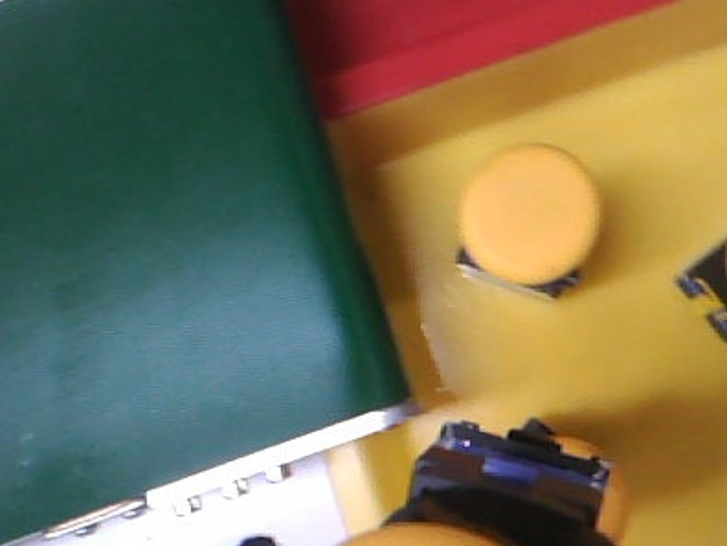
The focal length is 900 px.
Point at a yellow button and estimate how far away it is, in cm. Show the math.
Pixel: (529, 214)
Edge pixels: (459, 215), (599, 215)
Size in pixels = 599 − 459 = 140 px
Physical size ≈ 3.7 cm
Distance = focal length × physical size ÷ size in pixels = 900 × 3.7 ÷ 140 = 23.8 cm
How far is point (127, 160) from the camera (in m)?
0.262
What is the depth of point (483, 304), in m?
0.321
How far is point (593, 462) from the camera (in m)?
0.131
